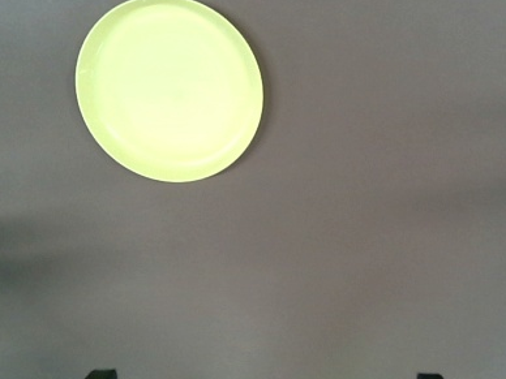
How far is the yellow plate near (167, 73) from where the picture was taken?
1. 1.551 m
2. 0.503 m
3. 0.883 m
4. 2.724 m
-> 2
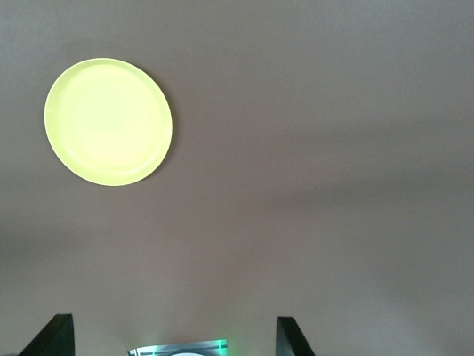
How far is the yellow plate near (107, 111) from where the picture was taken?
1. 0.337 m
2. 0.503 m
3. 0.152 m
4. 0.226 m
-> 2
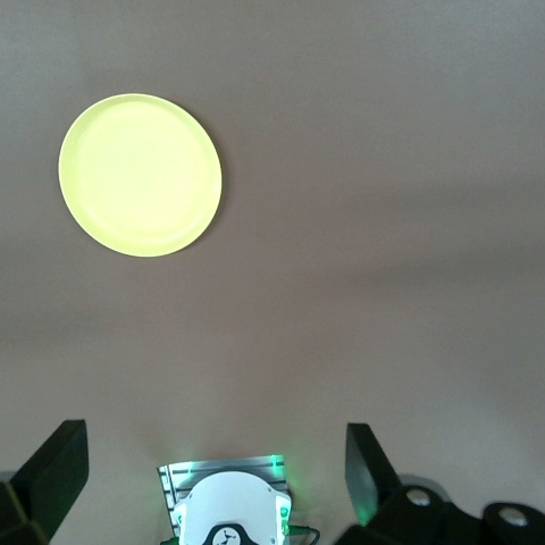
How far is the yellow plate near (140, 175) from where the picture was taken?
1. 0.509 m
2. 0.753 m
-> 1
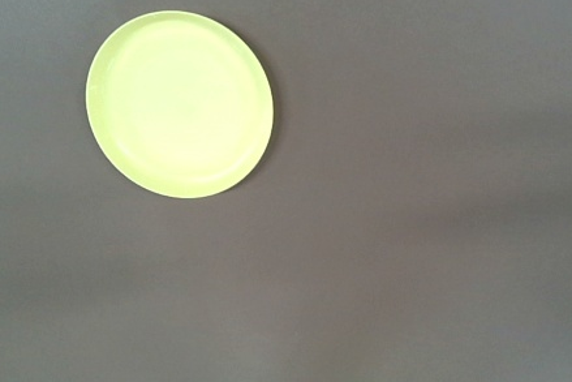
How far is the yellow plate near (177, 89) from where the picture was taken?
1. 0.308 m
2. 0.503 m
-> 2
